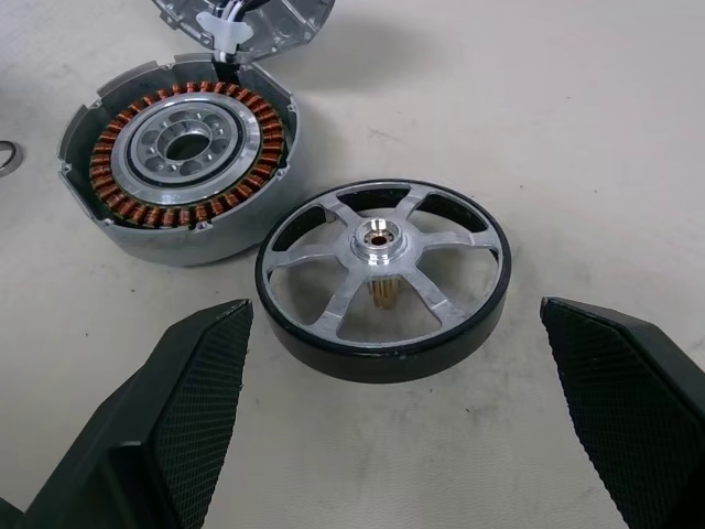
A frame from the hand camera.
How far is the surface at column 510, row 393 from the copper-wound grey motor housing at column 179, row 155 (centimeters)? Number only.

15.6

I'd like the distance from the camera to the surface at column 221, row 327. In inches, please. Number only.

3.3

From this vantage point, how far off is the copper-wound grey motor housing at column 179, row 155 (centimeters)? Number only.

17.9

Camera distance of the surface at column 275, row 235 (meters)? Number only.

0.156

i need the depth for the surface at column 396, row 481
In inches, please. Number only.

5.2

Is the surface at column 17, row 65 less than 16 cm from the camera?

nope

